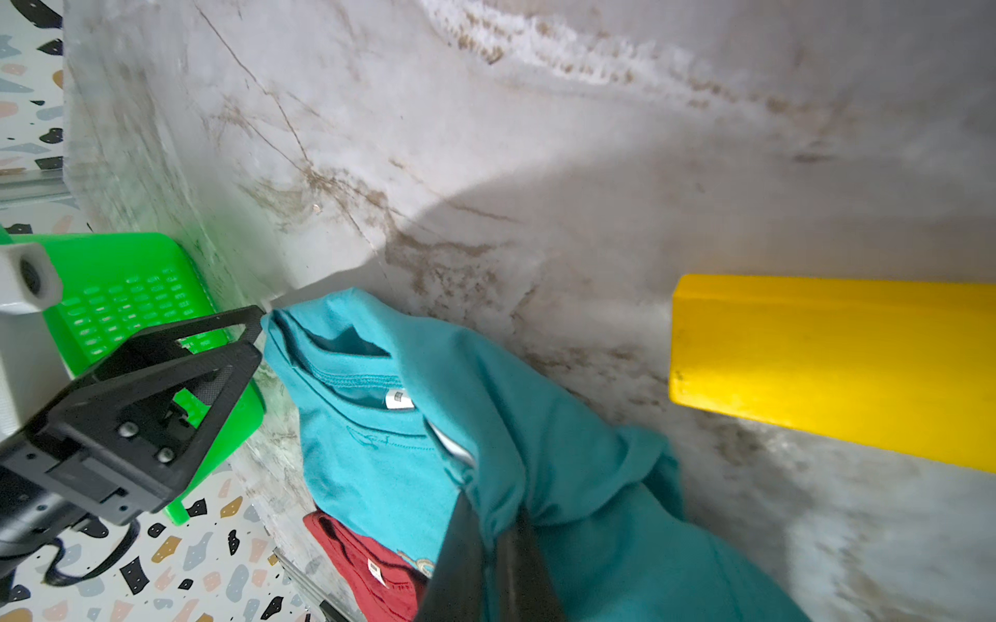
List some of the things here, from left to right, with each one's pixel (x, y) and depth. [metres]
1. green plastic basket: [116, 286], 0.264 m
2. red shirt: [384, 587], 0.302 m

